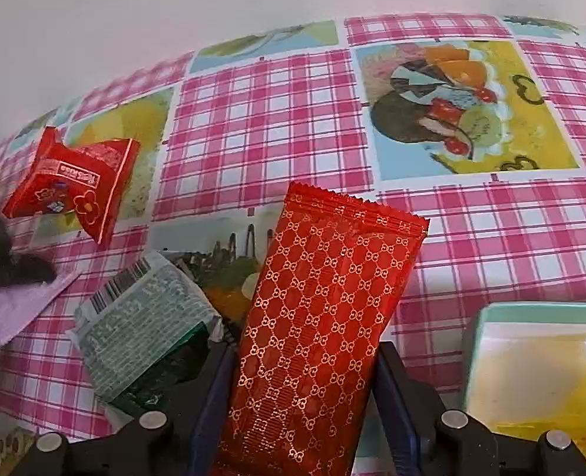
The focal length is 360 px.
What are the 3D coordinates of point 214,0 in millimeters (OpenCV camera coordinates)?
(-61, -183, 230)

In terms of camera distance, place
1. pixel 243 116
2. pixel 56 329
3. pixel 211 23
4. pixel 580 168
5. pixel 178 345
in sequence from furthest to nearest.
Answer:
pixel 211 23
pixel 243 116
pixel 56 329
pixel 580 168
pixel 178 345

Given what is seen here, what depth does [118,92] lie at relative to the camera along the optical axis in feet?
0.872

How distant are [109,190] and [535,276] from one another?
0.219 metres

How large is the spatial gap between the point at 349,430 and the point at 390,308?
4.0 cm

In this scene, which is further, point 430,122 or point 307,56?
point 307,56

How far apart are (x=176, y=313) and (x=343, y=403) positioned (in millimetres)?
69

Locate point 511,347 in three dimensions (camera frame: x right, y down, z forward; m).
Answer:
(0.077, 0.038, 0.107)

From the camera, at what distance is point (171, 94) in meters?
0.239

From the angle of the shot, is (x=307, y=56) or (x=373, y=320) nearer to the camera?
(x=373, y=320)

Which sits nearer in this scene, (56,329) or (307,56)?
(56,329)

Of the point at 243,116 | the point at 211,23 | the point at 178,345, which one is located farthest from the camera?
the point at 211,23

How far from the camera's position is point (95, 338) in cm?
12.8

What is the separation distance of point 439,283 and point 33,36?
380 mm

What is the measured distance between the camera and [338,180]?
172 millimetres

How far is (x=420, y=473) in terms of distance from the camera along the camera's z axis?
6.1cm

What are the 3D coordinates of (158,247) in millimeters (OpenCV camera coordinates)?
(-69, 5, 178)

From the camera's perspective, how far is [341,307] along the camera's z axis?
0.346ft

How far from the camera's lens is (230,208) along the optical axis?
17.9 cm

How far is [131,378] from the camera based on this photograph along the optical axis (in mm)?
117

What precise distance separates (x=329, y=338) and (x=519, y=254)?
0.092 m

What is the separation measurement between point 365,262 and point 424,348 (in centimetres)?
4.5

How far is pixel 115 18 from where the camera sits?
235 mm
